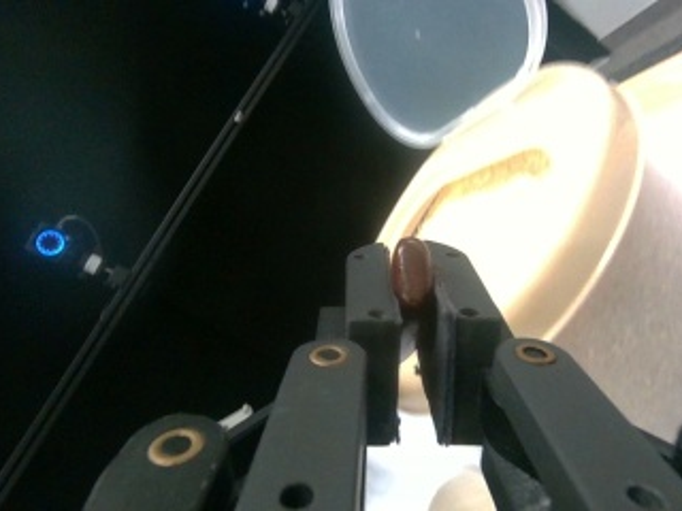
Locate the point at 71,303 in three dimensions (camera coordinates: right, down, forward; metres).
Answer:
(-0.622, 0.111, 1.090)

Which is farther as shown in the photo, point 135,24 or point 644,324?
point 135,24

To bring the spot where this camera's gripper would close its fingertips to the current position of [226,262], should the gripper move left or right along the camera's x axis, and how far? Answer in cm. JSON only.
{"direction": "left", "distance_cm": 30.4}

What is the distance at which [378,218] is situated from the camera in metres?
1.33

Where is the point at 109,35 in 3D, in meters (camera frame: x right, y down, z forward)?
(-0.559, -0.534, 1.137)

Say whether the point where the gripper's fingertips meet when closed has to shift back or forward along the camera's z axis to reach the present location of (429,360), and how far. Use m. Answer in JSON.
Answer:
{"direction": "back", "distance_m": 0.022}

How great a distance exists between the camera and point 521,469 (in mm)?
66

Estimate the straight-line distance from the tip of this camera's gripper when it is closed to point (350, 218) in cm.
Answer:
120.2

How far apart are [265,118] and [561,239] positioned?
3.865 feet

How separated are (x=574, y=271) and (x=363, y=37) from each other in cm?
21.5

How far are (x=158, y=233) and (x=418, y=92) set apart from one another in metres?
0.98

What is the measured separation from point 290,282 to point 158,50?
2.218 feet

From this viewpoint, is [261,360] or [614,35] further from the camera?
[614,35]

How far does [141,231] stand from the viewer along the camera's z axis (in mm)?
1142

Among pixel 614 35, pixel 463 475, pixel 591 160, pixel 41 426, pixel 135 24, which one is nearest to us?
pixel 591 160

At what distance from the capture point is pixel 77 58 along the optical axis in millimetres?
1109

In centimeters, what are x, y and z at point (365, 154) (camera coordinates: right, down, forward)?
(7.1, -29.1, 132.9)

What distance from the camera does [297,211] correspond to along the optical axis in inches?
49.64

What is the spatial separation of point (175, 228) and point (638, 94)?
1010mm

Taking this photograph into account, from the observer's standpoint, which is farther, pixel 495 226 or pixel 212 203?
pixel 212 203

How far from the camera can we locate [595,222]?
0.531ft

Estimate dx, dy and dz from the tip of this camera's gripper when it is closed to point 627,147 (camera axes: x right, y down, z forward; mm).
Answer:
(95, -49, 59)

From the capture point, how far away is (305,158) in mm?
1274

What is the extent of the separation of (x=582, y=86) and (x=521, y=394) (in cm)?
18.6

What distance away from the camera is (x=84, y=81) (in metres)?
1.11

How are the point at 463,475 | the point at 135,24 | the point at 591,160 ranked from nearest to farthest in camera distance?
1. the point at 591,160
2. the point at 463,475
3. the point at 135,24

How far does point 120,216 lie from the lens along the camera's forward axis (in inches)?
44.40
